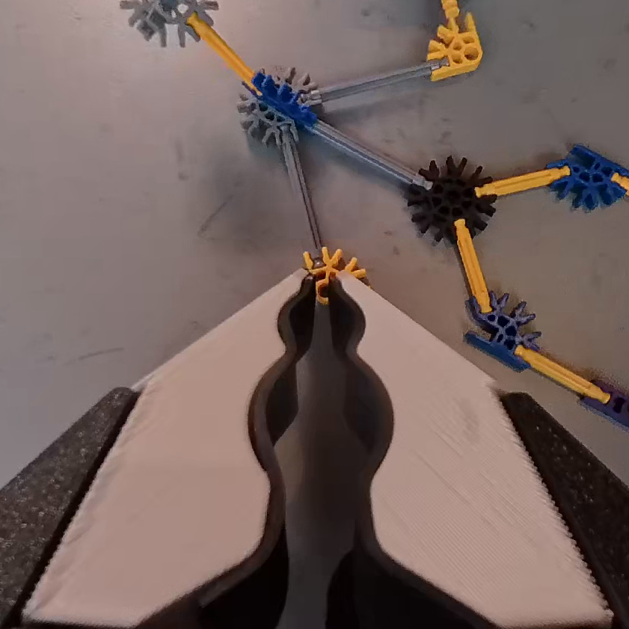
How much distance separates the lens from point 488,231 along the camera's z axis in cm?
16.1

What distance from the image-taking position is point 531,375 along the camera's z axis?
152 millimetres

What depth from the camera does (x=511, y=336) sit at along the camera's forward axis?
0.153m

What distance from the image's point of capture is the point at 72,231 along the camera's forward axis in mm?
168
